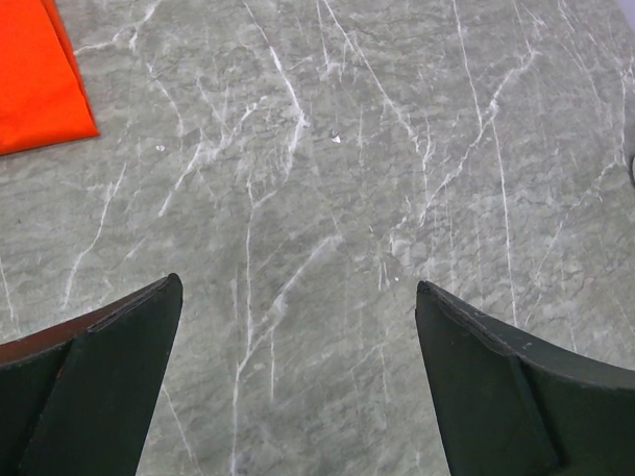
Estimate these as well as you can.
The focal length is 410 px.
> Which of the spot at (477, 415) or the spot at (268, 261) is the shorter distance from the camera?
That would be the spot at (477, 415).
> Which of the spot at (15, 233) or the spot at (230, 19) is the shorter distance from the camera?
That would be the spot at (15, 233).
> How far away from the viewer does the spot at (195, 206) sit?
About 36.7 cm.
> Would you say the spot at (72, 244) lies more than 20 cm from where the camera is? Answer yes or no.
Yes.
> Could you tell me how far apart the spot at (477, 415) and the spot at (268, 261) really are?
Estimated: 29.0 cm.
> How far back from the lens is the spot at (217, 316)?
It's roughly 34.4 cm from the lens.
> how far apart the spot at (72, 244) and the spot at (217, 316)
Looks like 13.1 cm.
